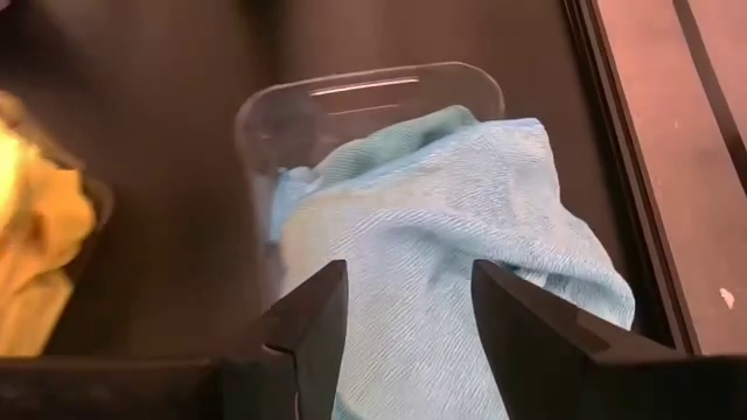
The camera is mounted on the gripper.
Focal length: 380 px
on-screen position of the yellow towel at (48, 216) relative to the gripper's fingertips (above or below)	above
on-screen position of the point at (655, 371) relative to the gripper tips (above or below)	below
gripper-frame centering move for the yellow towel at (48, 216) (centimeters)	left: 23.4 / down: 3.7
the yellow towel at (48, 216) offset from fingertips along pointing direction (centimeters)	14.0
